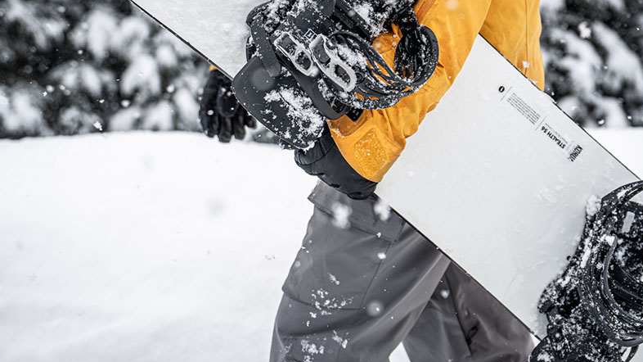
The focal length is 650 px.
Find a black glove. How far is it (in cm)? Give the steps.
Position in the image: (334, 169)
Edge pixels: (298, 149), (370, 196)
Size in the image = sqrt((370 - 298)^2 + (196 - 149)^2) = 86 px
Actual size: about 10.5 cm
Distance from the camera = focal length * actual size / size in the image = 650 * 10.5 / 86 = 79.4 cm
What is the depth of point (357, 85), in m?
0.728
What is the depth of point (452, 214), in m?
0.928
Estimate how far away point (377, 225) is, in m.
0.864
